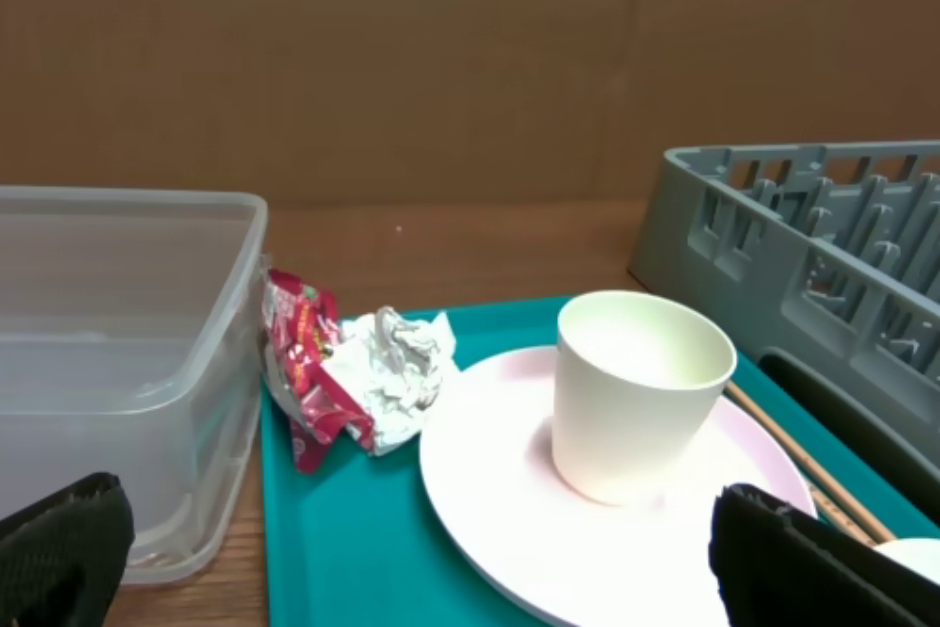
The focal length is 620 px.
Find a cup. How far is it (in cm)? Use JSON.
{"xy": [639, 394], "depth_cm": 24.5}
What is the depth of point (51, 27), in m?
0.502
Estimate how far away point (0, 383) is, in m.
0.358
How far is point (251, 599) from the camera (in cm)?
25.2
